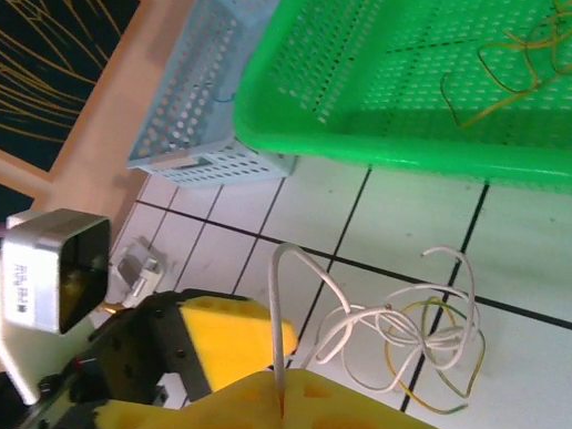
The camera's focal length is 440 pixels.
Of the surface at x=273, y=167 and the surface at x=71, y=242, the camera is farther from the surface at x=273, y=167.
From the viewpoint of this photo, the surface at x=164, y=84 is 55.1 centimetres away.
From where the picture was taken, the surface at x=236, y=394 is about 7.7 centimetres away.
The distance between the lens and the surface at x=26, y=415 is 16.6 centimetres.
The camera sees the surface at x=217, y=72 at a depth of 60.8 centimetres.
Seen from the camera, the surface at x=4, y=44 lies at a depth of 58.8 centimetres.
The Euclidean distance from the surface at x=273, y=167 to the surface at x=217, y=72 measures 25.5 centimetres.
The estimated distance from the surface at x=71, y=242 to the surface at x=164, y=84 is 43.4 centimetres.
